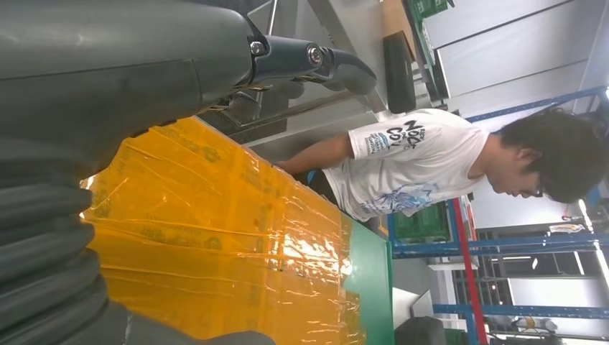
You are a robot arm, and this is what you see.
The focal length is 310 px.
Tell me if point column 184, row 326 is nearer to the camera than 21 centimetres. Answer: No
